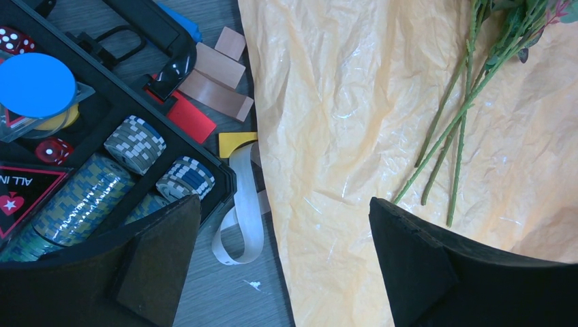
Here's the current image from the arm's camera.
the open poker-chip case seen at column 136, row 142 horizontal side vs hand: left
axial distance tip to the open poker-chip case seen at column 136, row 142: 0.080m
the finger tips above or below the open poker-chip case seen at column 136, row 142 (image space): below
